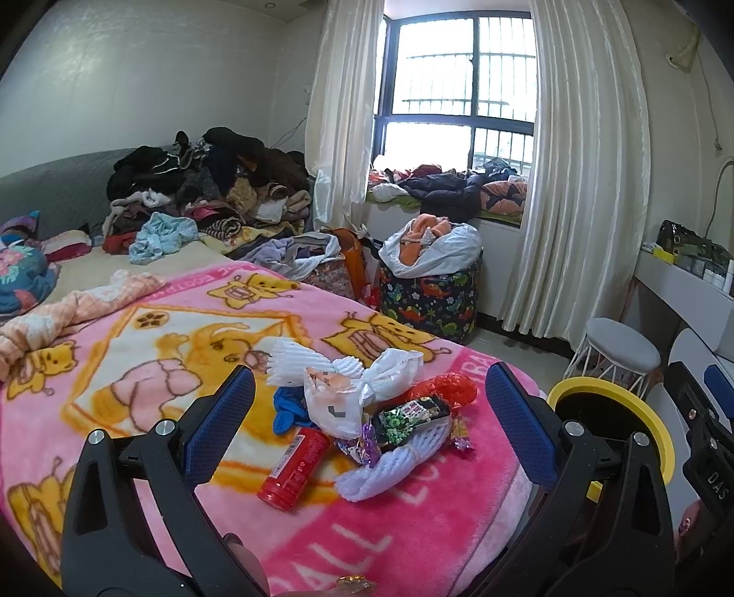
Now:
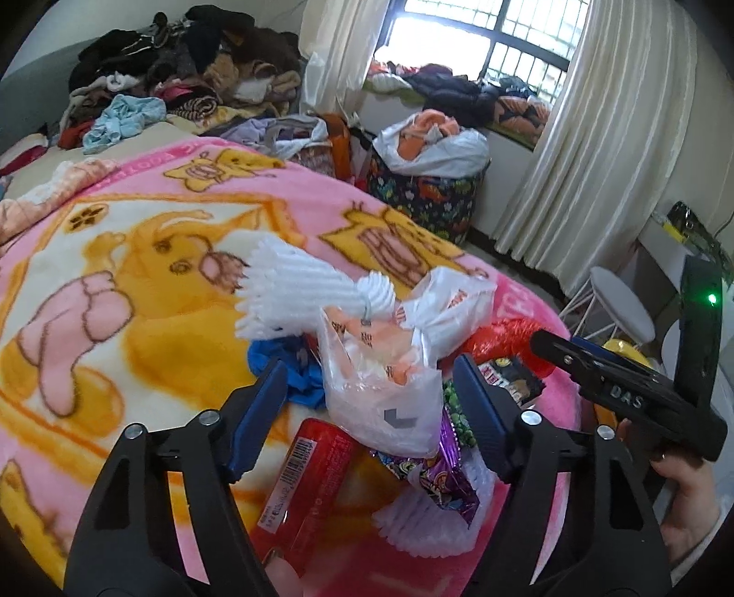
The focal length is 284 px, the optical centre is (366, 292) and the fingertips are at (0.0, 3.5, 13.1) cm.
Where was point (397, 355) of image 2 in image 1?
[341, 388]
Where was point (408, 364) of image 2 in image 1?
[345, 390]
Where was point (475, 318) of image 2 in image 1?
[410, 376]
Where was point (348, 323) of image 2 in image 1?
[317, 373]
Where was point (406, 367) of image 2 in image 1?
[344, 391]
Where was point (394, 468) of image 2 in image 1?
[345, 450]
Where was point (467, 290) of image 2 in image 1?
[400, 361]
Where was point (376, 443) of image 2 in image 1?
[330, 429]
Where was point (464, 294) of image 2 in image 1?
[401, 362]
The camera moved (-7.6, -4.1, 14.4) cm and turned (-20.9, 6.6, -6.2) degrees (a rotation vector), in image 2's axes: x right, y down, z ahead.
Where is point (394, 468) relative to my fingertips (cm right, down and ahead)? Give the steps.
In image 1: (345, 450)
Lens distortion: significant, but it mostly cancels in the depth
With the camera's turn undone = (345, 450) rotated by (20.9, -6.6, 6.2) degrees = (306, 330)
Disparity in y = 330 - 468 = -138 px
Pixels from centre = 330 - 292 = 38 px
Depth = (focal length * move down - pixels from centre * move ahead) / disparity = (284 * (-4.1) - 38 * 14.4) / (-138) = (-1164.4 - 547.2) / (-138) = -1711.6 / (-138) = 12.4 cm
Right of the camera ≈ 1.4 cm
Down from the camera ≈ 9.0 cm
From the fingertips = (right, down, depth) - fingertips = (1.4, 9.0, 12.4) - (0.0, 3.5, 13.1) = (1.4, 5.5, -0.7) cm
Between the fingers? no
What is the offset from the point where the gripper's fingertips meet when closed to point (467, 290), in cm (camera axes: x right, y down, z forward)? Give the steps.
In image 1: (400, 361)
Lens distortion: small
With the camera's turn undone = (400, 361) rotated by (20.9, -6.6, 6.2) degrees = (365, 257)
Disparity in x = 365 - 467 = -102 px
Pixels from centre = 365 - 366 = -1 px
Depth = (focal length * move right - pixels from centre * move ahead) / disparity = (284 * (-7.6) - (-1) * 14.4) / (-102) = (-2158.4 - (-14.4)) / (-102) = -2144 / (-102) = 21.0 cm
Right of the camera ≈ 7.9 cm
Down from the camera ≈ -0.1 cm
From the fingertips = (right, down, depth) - fingertips = (7.9, -0.1, 21.0) - (0.0, 3.5, 13.1) = (7.9, -3.6, 7.9) cm
Between the fingers? no
